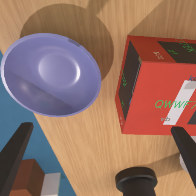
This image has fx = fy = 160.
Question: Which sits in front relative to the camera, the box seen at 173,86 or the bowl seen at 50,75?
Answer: The box

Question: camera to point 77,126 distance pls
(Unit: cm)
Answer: 25.7 centimeters

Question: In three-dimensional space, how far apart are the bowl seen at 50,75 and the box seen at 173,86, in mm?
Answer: 132 millimeters

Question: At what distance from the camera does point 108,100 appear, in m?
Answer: 0.228 meters

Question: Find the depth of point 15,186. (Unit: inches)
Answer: 57.7 inches

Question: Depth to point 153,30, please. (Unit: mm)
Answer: 172 millimeters

